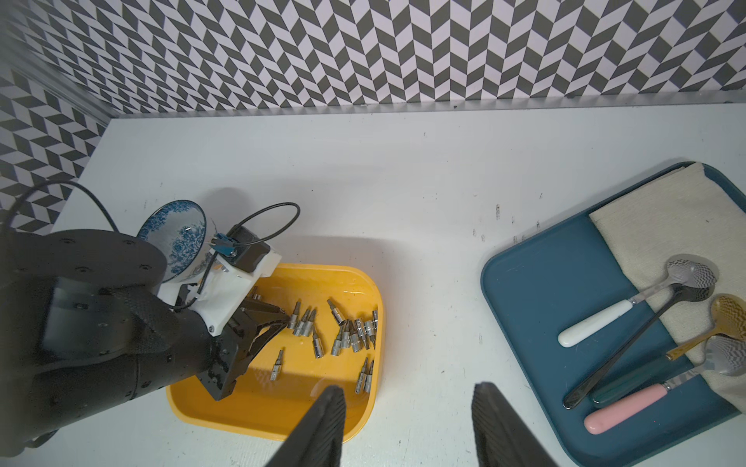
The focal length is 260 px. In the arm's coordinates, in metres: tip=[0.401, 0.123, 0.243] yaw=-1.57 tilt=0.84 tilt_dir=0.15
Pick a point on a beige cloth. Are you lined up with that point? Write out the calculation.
Beige cloth: at (666, 218)
Spot straight below the gripper: (419, 360)
Offset right in the image ≈ 0.293 m
Offset up in the image ≈ 0.148 m
Image right, in the arm's axes = (cos(yaw), sin(yaw)) = (cos(-1.57), sin(-1.57)) = (0.001, -1.000)
Image up, in the arm's axes = (-sin(yaw), cos(yaw)) = (1.000, 0.001)
Move = offset right × image right + offset up × image up = 0.293 × (0.001, -1.000) + 0.148 × (1.000, 0.001) = (0.148, -0.293) m
New position = tip + move = (0.401, 0.123) + (0.148, -0.293) = (0.549, -0.170) m
Distance to move = √(0.148² + (-0.293)²) = 0.328 m
Lined up (within 0.02 m)? 0.328 ≥ 0.02, so no
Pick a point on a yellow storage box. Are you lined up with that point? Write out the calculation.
Yellow storage box: at (263, 413)
Spot straight below the gripper: (419, 360)
Offset right in the image ≈ -0.179 m
Offset up in the image ≈ -0.055 m
Image right, in the arm's axes = (cos(yaw), sin(yaw)) = (cos(-1.57), sin(-1.57)) = (0.001, -1.000)
Image up, in the arm's axes = (-sin(yaw), cos(yaw)) = (1.000, 0.001)
Move = offset right × image right + offset up × image up = -0.179 × (0.001, -1.000) + (-0.055) × (1.000, 0.001) = (-0.055, 0.179) m
New position = tip + move = (0.401, 0.123) + (-0.055, 0.179) = (0.346, 0.302) m
Distance to move = √((-0.055)² + 0.179²) = 0.187 m
Lined up (within 0.02 m)? 0.187 ≥ 0.02, so no
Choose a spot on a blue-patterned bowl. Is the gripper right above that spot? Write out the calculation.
Blue-patterned bowl: at (173, 230)
Spot straight below the gripper: (419, 360)
Offset right in the image ≈ -0.364 m
Offset up in the image ≈ 0.164 m
Image right, in the arm's axes = (cos(yaw), sin(yaw)) = (cos(-1.57), sin(-1.57)) = (0.001, -1.000)
Image up, in the arm's axes = (-sin(yaw), cos(yaw)) = (1.000, 0.001)
Move = offset right × image right + offset up × image up = -0.364 × (0.001, -1.000) + 0.164 × (1.000, 0.001) = (0.164, 0.364) m
New position = tip + move = (0.401, 0.123) + (0.164, 0.364) = (0.565, 0.487) m
Distance to move = √(0.164² + 0.364²) = 0.399 m
Lined up (within 0.02 m)? 0.399 ≥ 0.02, so no
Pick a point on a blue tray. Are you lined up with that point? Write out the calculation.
Blue tray: at (544, 291)
Spot straight below the gripper: (419, 360)
Offset right in the image ≈ 0.152 m
Offset up in the image ≈ 0.074 m
Image right, in the arm's axes = (cos(yaw), sin(yaw)) = (cos(-1.57), sin(-1.57)) = (0.001, -1.000)
Image up, in the arm's axes = (-sin(yaw), cos(yaw)) = (1.000, 0.001)
Move = offset right × image right + offset up × image up = 0.152 × (0.001, -1.000) + 0.074 × (1.000, 0.001) = (0.074, -0.152) m
New position = tip + move = (0.401, 0.123) + (0.074, -0.152) = (0.475, -0.029) m
Distance to move = √(0.074² + (-0.152)²) = 0.169 m
Lined up (within 0.02 m)? 0.169 ≥ 0.02, so no
